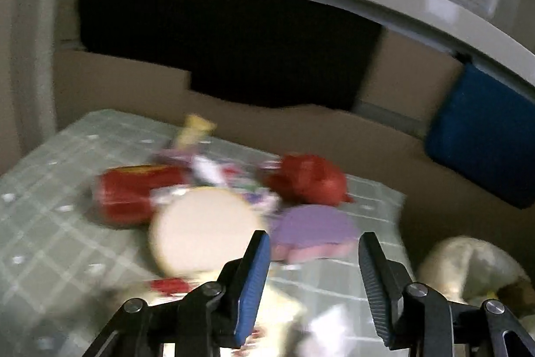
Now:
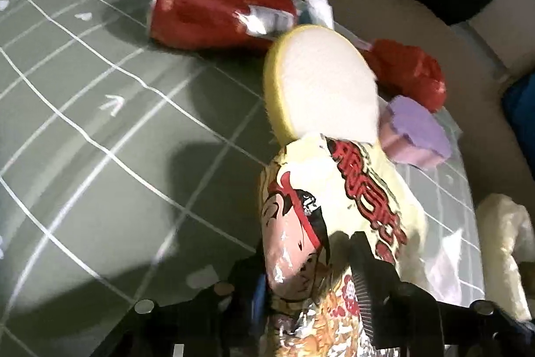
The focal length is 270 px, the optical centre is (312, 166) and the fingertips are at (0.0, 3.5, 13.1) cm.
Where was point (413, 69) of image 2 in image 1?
[301, 181]
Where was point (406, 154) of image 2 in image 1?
[303, 255]
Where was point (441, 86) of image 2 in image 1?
[331, 184]
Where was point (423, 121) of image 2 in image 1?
[315, 222]
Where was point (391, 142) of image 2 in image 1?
[286, 251]
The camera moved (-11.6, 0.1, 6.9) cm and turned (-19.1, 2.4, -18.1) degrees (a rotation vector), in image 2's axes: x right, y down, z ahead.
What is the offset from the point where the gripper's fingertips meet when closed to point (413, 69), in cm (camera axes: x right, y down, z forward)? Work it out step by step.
Match in image 1: (301, 181)
Lens distortion: too large to triangulate
Estimated depth ≈ 24.9 cm
Right of the camera ≈ 10.3 cm
Down from the camera ≈ -9.8 cm
From the fingertips = (right, down, depth) - fingertips = (10.3, -9.8, 24.9) - (0.0, 3.5, 13.1) = (10.3, -13.3, 11.8) cm
Between the fingers? no
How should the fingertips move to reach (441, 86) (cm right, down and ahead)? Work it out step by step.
Match in image 1: (331, 184)
Lens distortion: too large to triangulate
Estimated depth ≈ 25.4 cm
Right of the camera ≈ 13.7 cm
Down from the camera ≈ -8.4 cm
From the fingertips = (right, down, depth) - fingertips = (13.7, -8.4, 25.4) - (0.0, 3.5, 13.1) = (13.7, -11.9, 12.3) cm
Between the fingers? no
